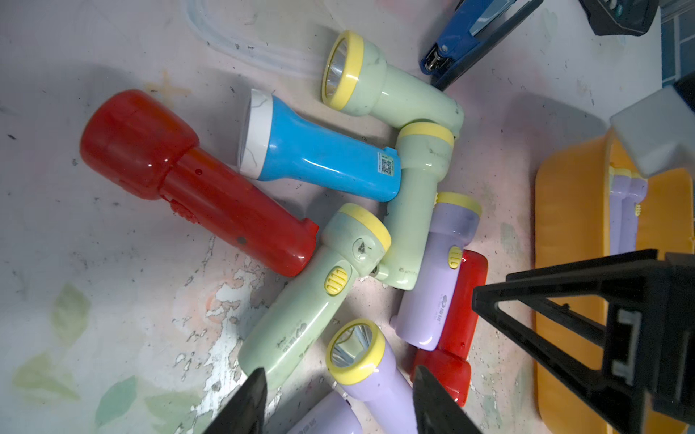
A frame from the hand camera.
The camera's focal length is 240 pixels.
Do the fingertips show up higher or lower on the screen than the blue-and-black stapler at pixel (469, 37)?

The fingertips are lower in the 2D image.

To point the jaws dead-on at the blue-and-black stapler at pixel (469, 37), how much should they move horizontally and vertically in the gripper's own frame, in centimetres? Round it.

Right by 12 centimetres / up by 14 centimetres.

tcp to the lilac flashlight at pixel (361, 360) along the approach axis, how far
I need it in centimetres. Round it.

4 centimetres.

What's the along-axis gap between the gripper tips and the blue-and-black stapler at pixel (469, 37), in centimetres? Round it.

21 centimetres.

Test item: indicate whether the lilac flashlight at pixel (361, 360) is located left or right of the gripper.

Right.

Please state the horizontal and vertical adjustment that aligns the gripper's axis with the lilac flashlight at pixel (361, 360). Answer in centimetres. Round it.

Right by 1 centimetre / down by 5 centimetres.

